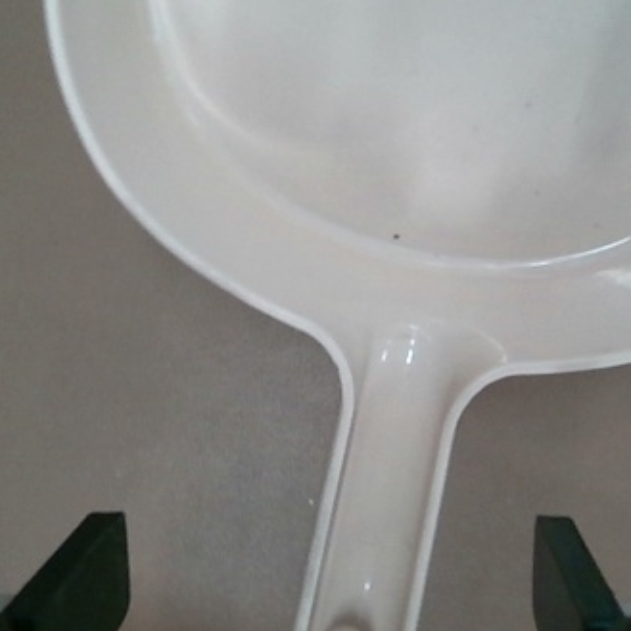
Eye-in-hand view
The gripper's vertical error to the translucent beige plastic dustpan, expressed in its own frame, is 114 mm up.
Measured along the approach axis, the fingertips are short of the translucent beige plastic dustpan by 72 mm.
Compared with the jaws, the translucent beige plastic dustpan is off to the right.
